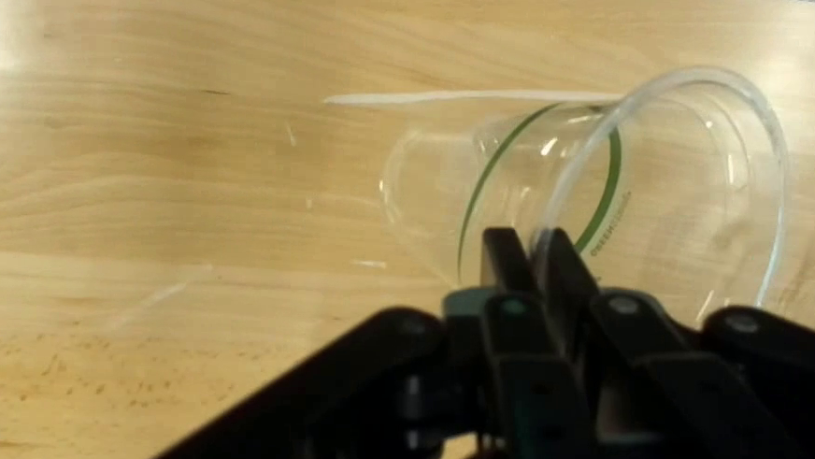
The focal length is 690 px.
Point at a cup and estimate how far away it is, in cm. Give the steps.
Position in the image: (649, 171)
Edge pixels: (395, 233), (786, 185)
Size in pixels = √((786 - 395)² + (233 - 185)²) = 394 px
Physical size ≈ 21.0 cm
Distance = focal length × physical size / size in pixels = 690 × 21.0 / 394 = 36.8 cm
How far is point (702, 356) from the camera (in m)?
0.105
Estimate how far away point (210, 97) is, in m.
0.316
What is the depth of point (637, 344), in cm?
11.5
